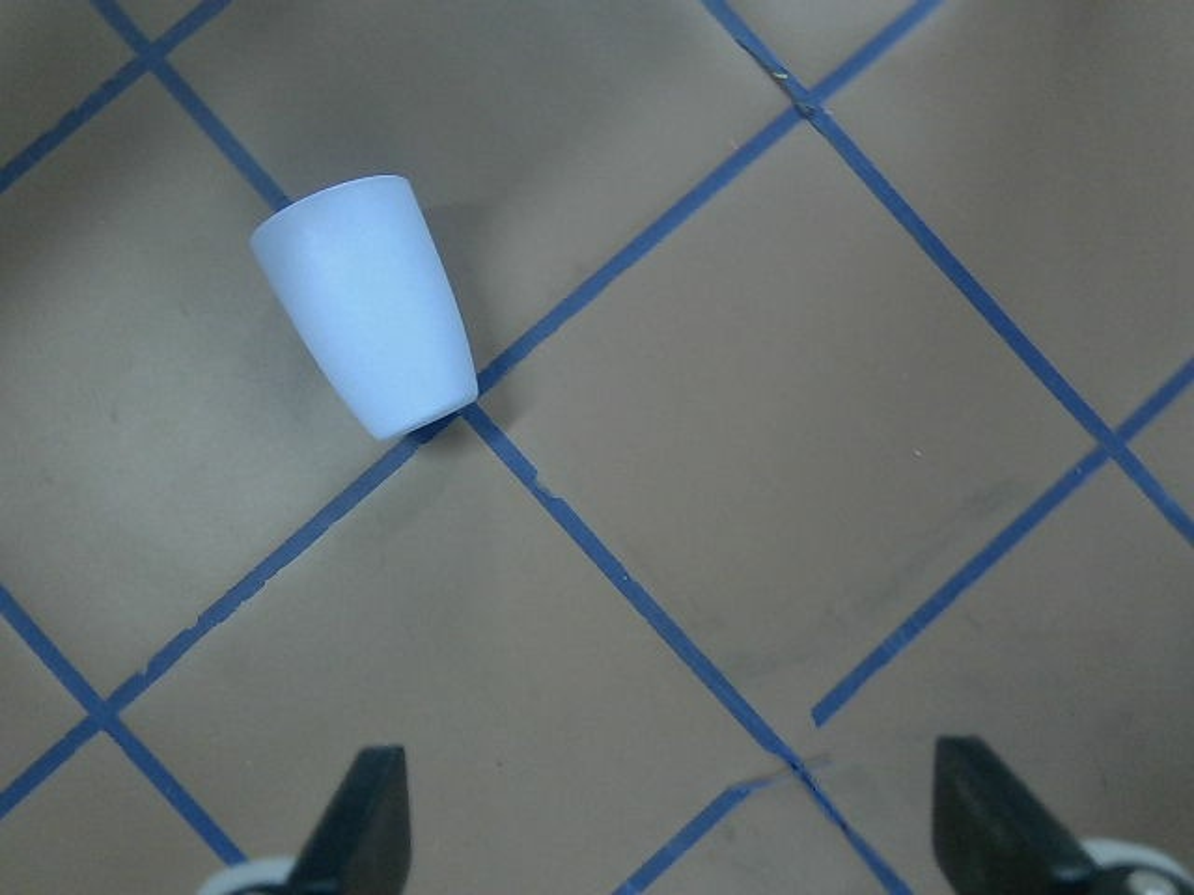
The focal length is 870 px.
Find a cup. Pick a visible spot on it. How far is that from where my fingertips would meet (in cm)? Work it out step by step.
Where the fingertips would meet: at (665, 762), depth: about 16.0 cm
Cup: at (349, 261), depth: about 37.4 cm
Ahead = object depth - fingertip depth = 37.4 - 16.0 = 21.4 cm
Right of the fingertips: about -12.0 cm
Down from the fingertips: about -13.9 cm
Straight-line distance = sqrt(ahead^2 + right^2 + down^2) = sqrt(21.4^2 + (-12.0)^2 + (-13.9)^2) = 28.2 cm
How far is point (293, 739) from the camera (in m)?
0.44
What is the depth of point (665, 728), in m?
0.44
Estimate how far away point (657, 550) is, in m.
0.45
